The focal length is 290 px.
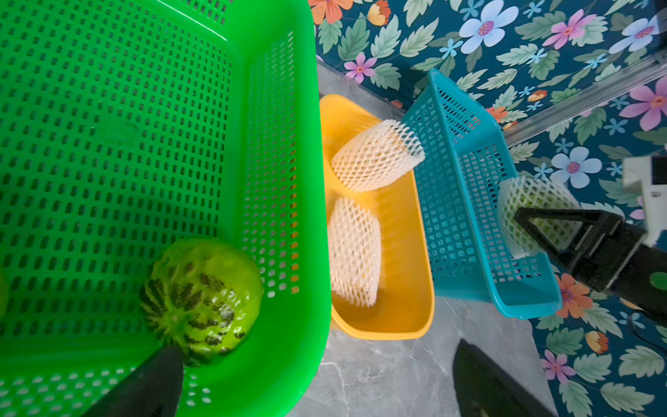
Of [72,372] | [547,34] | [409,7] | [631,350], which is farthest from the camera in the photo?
[631,350]

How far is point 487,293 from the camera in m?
0.339

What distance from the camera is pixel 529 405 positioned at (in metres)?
0.070

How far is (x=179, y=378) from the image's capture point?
0.078 metres

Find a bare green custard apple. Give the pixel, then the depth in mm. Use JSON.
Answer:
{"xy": [200, 299], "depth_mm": 159}

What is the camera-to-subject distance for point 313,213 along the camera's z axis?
0.666 ft

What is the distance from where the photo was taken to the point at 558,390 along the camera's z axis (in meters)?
0.651

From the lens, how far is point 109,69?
9.10 inches

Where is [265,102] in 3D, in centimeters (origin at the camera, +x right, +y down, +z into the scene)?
(-6.9, -9.9, 27.9)

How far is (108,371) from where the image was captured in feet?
0.556

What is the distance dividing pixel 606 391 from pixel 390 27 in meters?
0.771

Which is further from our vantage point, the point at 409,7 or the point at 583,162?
the point at 583,162

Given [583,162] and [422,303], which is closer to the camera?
[422,303]

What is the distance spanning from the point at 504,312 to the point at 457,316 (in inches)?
5.60

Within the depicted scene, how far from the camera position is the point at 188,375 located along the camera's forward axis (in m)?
0.080

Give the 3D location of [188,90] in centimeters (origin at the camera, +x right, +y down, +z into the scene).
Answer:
(-14.4, -11.0, 27.3)

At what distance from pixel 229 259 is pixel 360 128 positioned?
0.849 feet

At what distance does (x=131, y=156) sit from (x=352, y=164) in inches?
8.81
